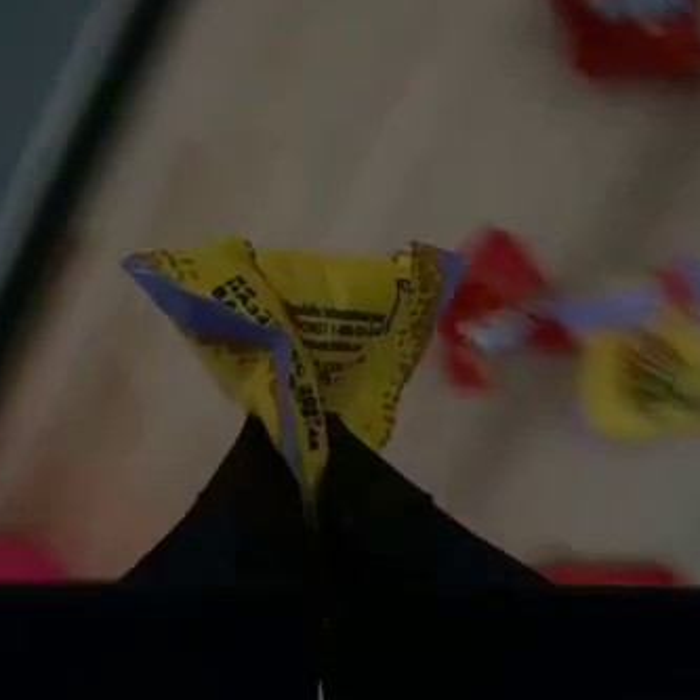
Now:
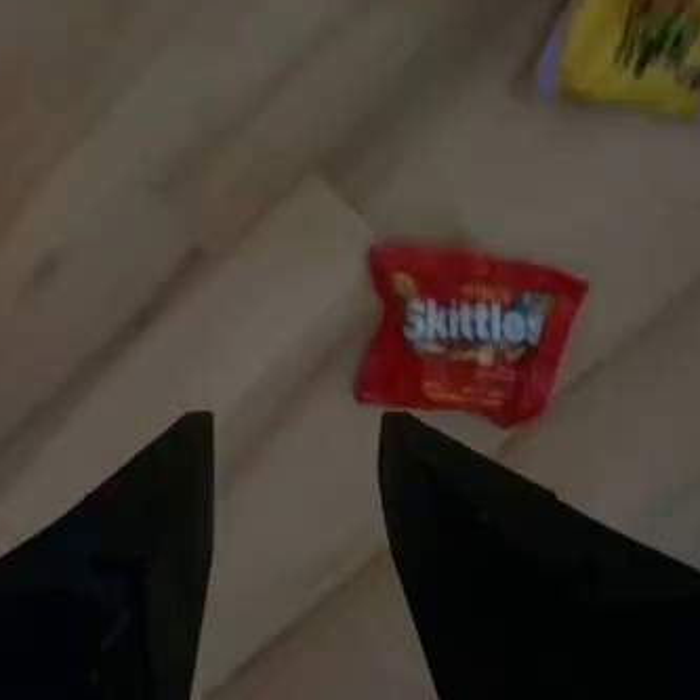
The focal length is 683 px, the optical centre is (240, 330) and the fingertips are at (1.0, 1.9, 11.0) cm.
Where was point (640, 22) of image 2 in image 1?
[635, 383]
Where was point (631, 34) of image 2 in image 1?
[635, 393]
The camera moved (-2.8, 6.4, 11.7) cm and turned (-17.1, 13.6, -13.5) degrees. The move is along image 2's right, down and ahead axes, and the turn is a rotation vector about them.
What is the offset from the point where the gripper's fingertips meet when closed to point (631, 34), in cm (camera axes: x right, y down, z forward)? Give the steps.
Match in image 1: (635, 393)
Lens distortion: small
Corrected for the turn = (635, 393) rotated by (17.1, -13.6, 13.5) degrees = (442, 257)
Parallax in y = 257 - 34 = 223 px
Pixels from centre = 257 - 330 = -73 px
Depth = (focal length * move down - pixels from centre * move ahead) / parallax = (683 * 6.4 - (-73) * 11.7) / 223 = (4371.2 - (-854.1)) / 223 = 5225.3 / 223 = 23.4 cm
Right of the camera: about 13.6 cm
Down from the camera: about -10.3 cm
Offset = (right, down, depth) - fingertips = (13.6, -10.3, 23.4) - (1.0, 1.9, 11.0) = (12.6, -12.2, 12.4) cm
Between the fingers? no
